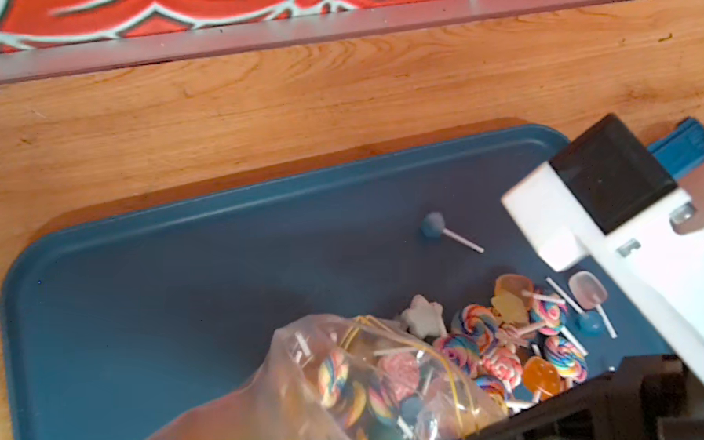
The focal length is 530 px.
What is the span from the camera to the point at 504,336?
1.057 ft

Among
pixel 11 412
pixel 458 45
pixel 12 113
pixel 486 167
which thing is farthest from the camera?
pixel 458 45

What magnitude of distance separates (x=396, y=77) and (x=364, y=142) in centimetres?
6.1

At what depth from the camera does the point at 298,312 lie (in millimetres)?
302

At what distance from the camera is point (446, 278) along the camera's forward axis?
1.117 feet

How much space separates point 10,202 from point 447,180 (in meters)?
0.270

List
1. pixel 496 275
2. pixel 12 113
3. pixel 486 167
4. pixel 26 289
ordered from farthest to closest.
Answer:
pixel 486 167, pixel 496 275, pixel 12 113, pixel 26 289

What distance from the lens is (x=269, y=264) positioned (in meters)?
0.307

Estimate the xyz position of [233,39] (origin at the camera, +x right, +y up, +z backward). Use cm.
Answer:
(-8.8, 12.5, -38.1)

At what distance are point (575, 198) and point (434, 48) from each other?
28.2cm

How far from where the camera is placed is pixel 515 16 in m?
0.455

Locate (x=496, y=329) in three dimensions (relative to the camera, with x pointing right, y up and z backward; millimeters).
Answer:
(83, -60, -324)

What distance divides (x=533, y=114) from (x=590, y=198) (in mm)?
280

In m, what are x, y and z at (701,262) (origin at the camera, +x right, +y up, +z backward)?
(0.089, -0.010, -0.147)

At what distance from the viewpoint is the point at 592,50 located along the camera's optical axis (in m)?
0.467

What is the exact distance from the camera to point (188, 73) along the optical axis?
1.112 feet

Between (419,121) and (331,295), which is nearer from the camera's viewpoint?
(331,295)

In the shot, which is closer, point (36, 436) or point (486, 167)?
point (36, 436)

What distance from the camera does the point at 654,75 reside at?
47.7cm

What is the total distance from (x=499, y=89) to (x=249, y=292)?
24.8 centimetres

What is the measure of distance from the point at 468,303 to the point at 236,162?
0.167m

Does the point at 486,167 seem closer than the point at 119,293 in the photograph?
No

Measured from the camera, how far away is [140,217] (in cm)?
28.7
